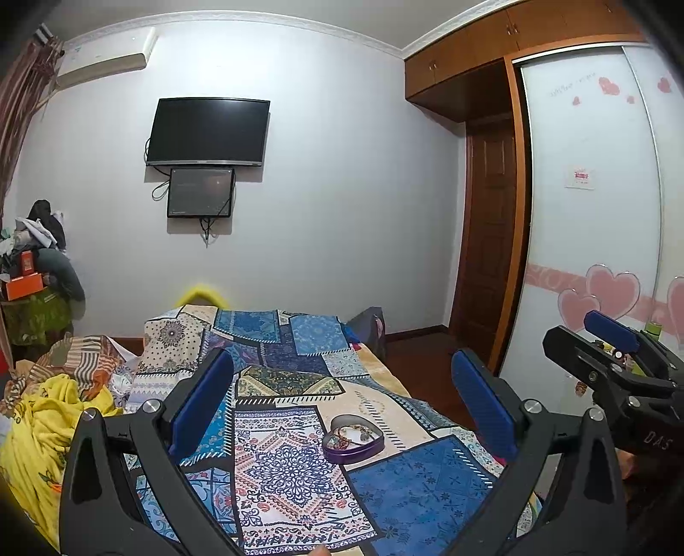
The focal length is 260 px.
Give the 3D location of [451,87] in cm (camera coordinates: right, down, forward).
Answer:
(78.8, -135.5, 141.8)

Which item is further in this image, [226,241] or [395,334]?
[395,334]

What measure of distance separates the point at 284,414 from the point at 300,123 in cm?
164.6

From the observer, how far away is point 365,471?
320 mm

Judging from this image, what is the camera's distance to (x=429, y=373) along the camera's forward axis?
1733mm

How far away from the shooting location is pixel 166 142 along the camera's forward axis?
112.2 centimetres

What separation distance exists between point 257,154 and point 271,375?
1.293 meters

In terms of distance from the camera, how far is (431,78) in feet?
4.790

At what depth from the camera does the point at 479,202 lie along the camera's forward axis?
1.984m

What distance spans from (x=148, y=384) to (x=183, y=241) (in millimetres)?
1061

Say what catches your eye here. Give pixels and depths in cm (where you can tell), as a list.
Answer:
- yellow cloth (38, 427)
- patchwork bed cover (299, 479): 30.5 cm
- purple heart-shaped tin (352, 442): 36.9 cm

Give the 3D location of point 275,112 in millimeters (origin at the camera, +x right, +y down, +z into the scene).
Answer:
(-432, -1047, 1416)

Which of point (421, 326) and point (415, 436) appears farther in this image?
point (421, 326)

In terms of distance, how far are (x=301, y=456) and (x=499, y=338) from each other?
1201 millimetres

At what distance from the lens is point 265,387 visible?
523mm

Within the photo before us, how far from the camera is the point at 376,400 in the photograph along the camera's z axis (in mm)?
517

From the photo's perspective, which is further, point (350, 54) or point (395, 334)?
point (395, 334)

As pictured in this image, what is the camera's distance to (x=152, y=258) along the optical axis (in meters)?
1.294
